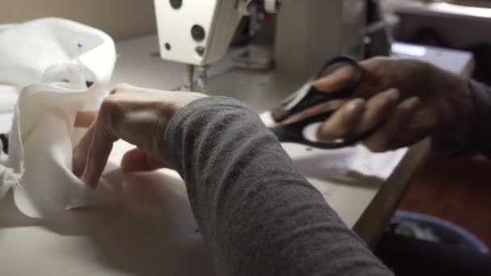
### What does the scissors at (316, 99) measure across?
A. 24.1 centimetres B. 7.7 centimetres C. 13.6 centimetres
B

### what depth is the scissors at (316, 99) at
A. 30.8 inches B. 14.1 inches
A

